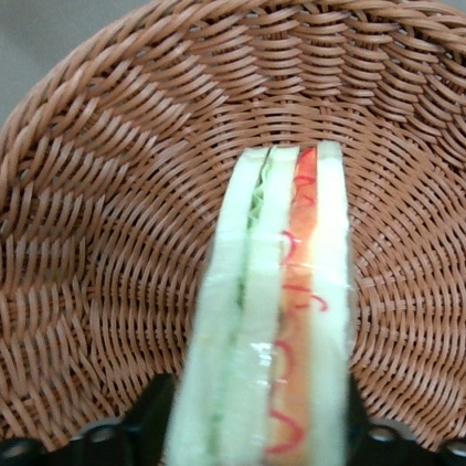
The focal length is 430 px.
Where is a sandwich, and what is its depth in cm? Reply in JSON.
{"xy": [275, 316], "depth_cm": 13.9}
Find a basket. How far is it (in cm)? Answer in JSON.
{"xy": [463, 205], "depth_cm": 22.0}
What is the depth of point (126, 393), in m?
0.225
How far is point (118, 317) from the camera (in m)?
0.222
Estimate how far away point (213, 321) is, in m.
0.142
